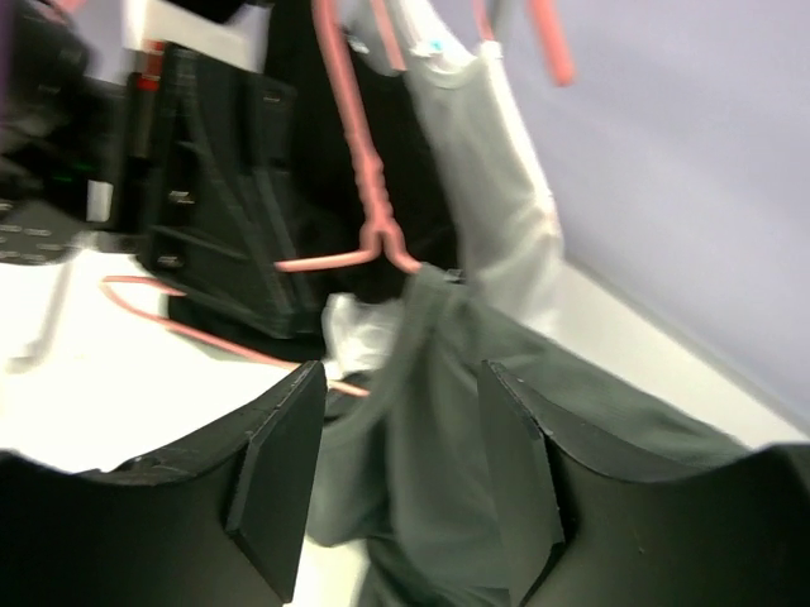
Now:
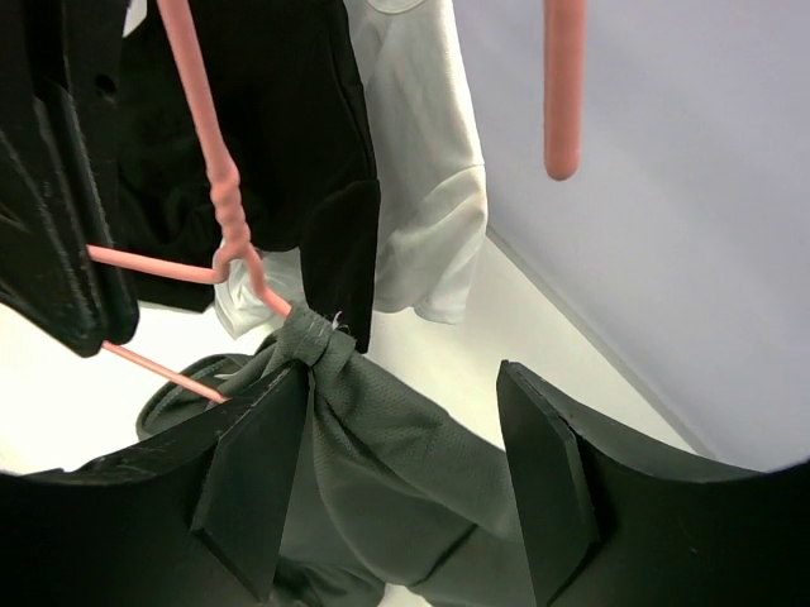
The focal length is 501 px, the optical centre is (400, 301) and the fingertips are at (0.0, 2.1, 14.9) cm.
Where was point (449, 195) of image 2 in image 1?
[523, 227]
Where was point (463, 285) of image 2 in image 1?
[550, 307]
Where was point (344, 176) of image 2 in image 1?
[431, 224]
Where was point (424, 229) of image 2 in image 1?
[507, 262]
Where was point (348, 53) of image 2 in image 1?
[413, 122]
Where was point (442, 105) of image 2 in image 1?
[505, 153]
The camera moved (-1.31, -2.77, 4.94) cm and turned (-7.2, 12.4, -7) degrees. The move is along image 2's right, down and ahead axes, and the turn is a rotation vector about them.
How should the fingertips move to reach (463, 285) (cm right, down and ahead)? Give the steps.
Match in image 1: (550, 307)
Lens distortion: small
With the camera's turn undone = (550, 307) rotated by (7.2, -12.4, 7) degrees = (440, 256)
Disparity in y = 256 - 285 = -29 px
Pixels from centre = 256 - 301 = -45 px
Depth = (focal length * move down - pixels from centre * move ahead) / disparity = (501 * (-2.77) - (-45) * 4.94) / (-29) = (-1387.77 - (-222.3)) / (-29) = -1165.47 / (-29) = 40.2 cm
Right of the camera = (x - centre x) * depth / focal length = (463 - 400) * 40.2 / 501 = 5.1 cm
Down from the camera = (y - centre y) * depth / focal length = (285 - 301) * 40.2 / 501 = -1.3 cm
Offset = (right, down, depth) - fingertips = (5.1, -1.3, 40.2) - (0.0, 2.1, 14.9) = (5.1, -3.4, 25.3) cm
Between the fingers? no
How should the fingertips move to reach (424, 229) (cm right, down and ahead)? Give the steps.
Match in image 1: (507, 262)
Lens distortion: small
With the camera's turn undone = (507, 262) rotated by (7.2, -12.4, 7) degrees = (406, 206)
Disparity in y = 206 - 229 = -23 px
Pixels from centre = 206 - 301 = -95 px
Depth = (focal length * move down - pixels from centre * move ahead) / disparity = (501 * (-2.77) - (-95) * 4.94) / (-23) = (-1387.77 - (-469.3)) / (-23) = -918.47 / (-23) = 39.9 cm
Right of the camera = (x - centre x) * depth / focal length = (424 - 400) * 39.9 / 501 = 1.9 cm
Down from the camera = (y - centre y) * depth / focal length = (229 - 301) * 39.9 / 501 = -5.7 cm
Offset = (right, down, depth) - fingertips = (1.9, -5.7, 39.9) - (0.0, 2.1, 14.9) = (1.9, -7.8, 25.0) cm
Between the fingers? no
